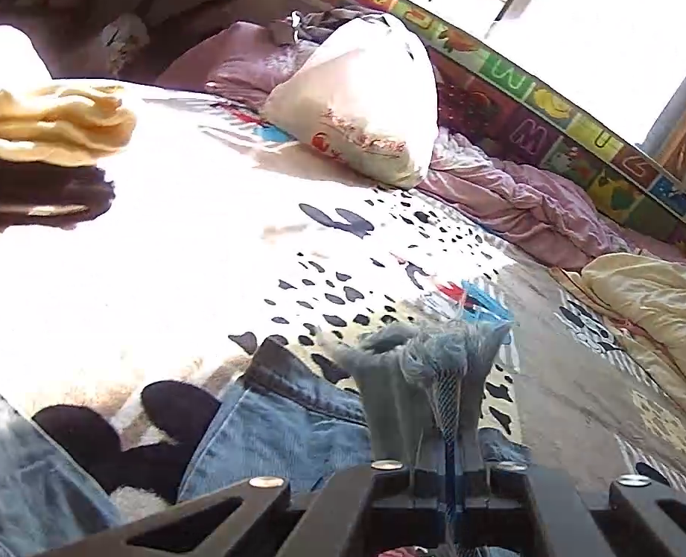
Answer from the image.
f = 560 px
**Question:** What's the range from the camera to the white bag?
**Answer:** About 109.0 cm from the camera.

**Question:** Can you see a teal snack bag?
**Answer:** no

